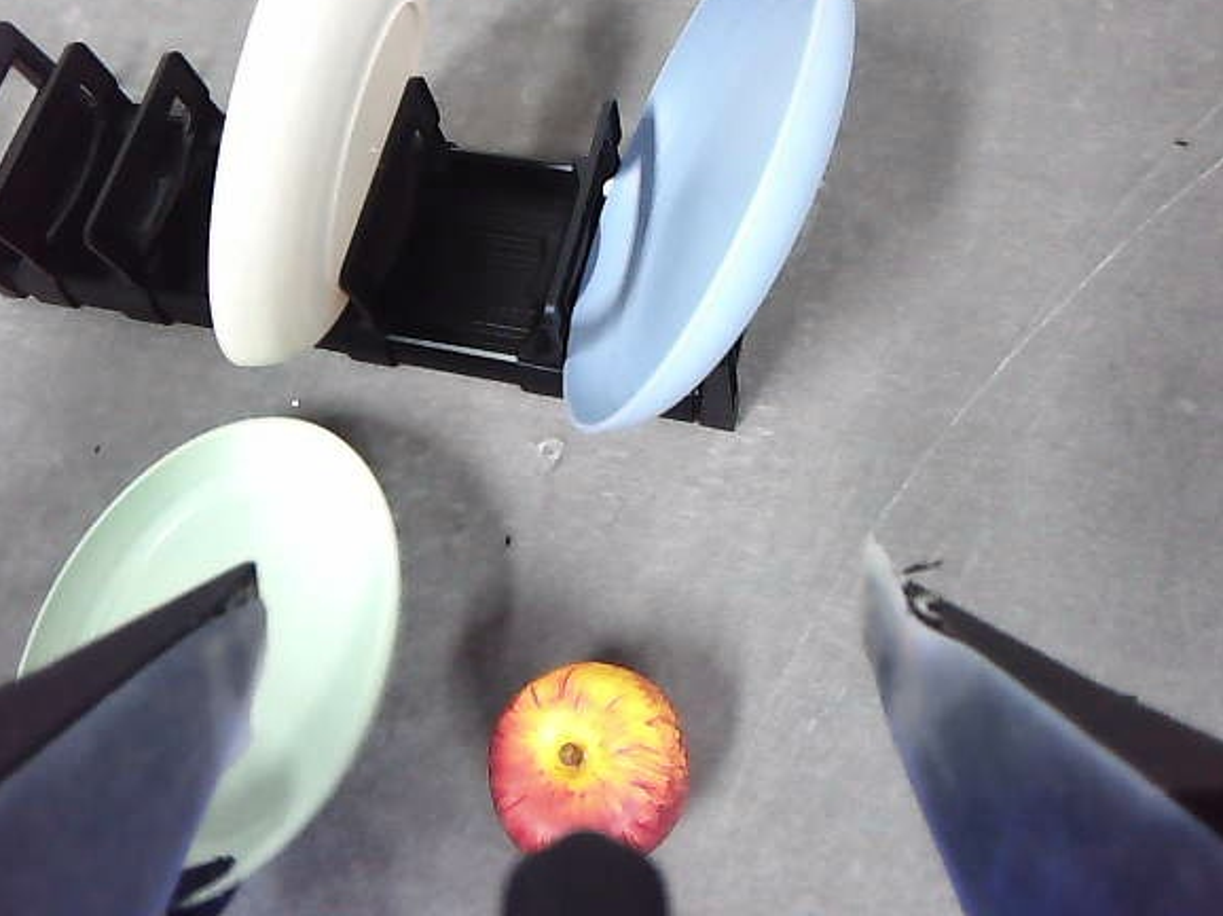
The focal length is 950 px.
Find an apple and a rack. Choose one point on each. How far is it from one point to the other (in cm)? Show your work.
Apple: pixel (589, 758), depth ≈ 32.5 cm
Rack: pixel (481, 269), depth ≈ 46.3 cm
Offset across the image ≈ 19.3 cm
Depth offset = 46.3 - 32.5 = 13.8 cm
Total distance = √(offset across the image² + depth offset²) = √(19.3² + 13.8²) = 23.7 cm
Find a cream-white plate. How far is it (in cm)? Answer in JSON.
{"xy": [312, 123], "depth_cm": 30.1}
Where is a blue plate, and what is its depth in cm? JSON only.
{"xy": [714, 174], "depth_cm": 37.8}
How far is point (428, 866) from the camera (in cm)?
37.8
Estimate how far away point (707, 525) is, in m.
0.406
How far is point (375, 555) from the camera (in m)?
0.399
